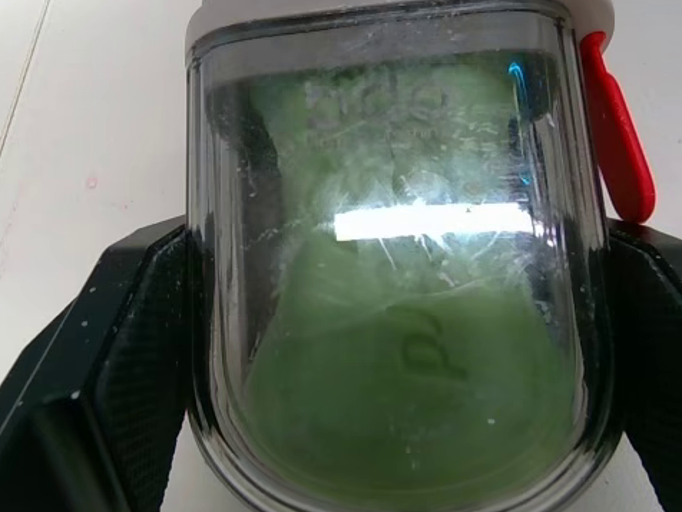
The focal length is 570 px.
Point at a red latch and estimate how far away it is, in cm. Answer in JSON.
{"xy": [615, 151], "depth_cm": 8.7}
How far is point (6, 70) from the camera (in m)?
0.189
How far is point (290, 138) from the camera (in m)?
0.082
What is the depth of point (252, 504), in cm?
7.5
